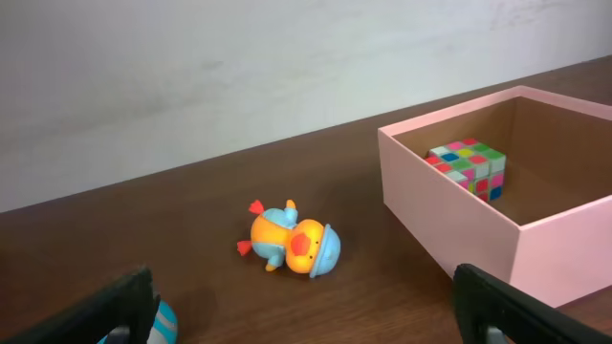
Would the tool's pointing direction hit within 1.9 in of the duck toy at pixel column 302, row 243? no
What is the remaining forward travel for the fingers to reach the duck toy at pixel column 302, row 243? 6.4 in more.
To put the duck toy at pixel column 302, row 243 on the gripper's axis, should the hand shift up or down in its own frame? The gripper should go down.
